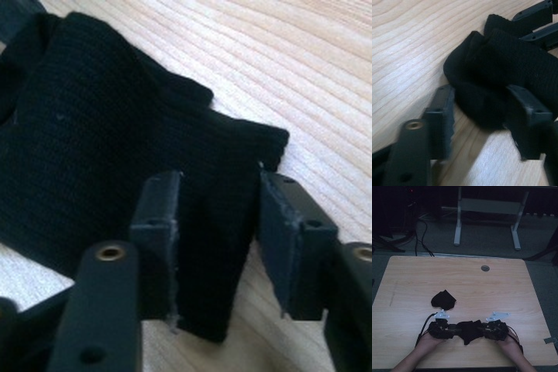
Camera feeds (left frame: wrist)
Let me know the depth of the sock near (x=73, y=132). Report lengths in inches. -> Looks like 4.0 inches.
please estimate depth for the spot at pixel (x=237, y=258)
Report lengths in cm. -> The spot at pixel (x=237, y=258) sits about 8.7 centimetres away.
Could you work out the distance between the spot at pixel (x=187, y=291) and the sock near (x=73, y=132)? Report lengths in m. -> It comes to 0.058 metres.
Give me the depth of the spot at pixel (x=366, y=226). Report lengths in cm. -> Depth: 10.9 centimetres.
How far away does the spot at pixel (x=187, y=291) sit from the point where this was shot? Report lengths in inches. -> Looks like 3.4 inches.
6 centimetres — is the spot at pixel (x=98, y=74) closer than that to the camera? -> no
